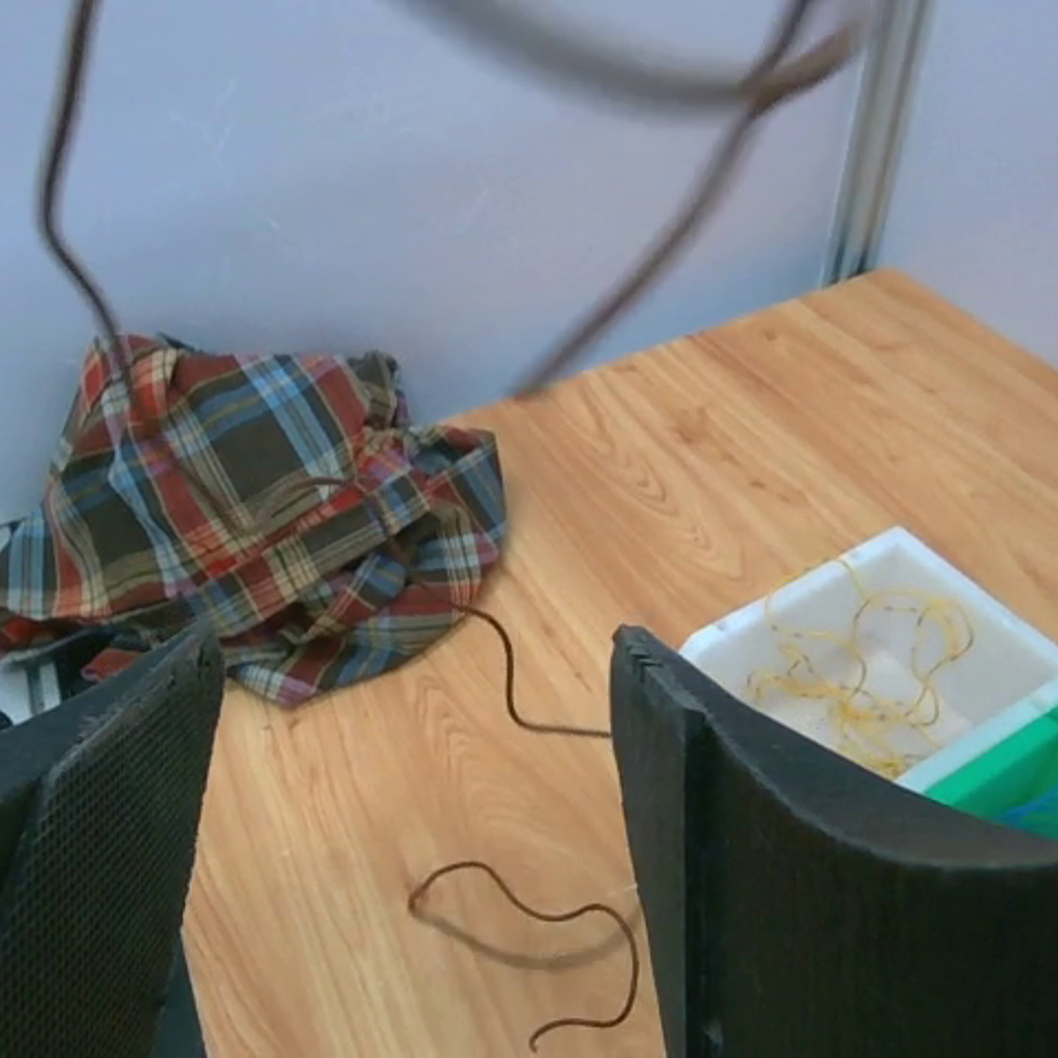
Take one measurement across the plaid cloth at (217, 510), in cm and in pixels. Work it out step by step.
Physical size ≈ 28.2 cm
Edges: (49, 485), (498, 554)
Size in pixels = √((498 - 49)² + (554 - 485)²) = 454 px
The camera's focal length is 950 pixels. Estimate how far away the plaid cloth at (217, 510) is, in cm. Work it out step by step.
Depth = focal length × physical size / size in pixels = 950 × 28.2 / 454 = 59.0 cm
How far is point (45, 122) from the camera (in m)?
0.540
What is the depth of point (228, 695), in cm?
57.4
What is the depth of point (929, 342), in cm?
75.1
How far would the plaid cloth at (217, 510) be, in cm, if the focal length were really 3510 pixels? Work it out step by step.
Depth = focal length × physical size / size in pixels = 3510 × 28.2 / 454 = 218.0 cm
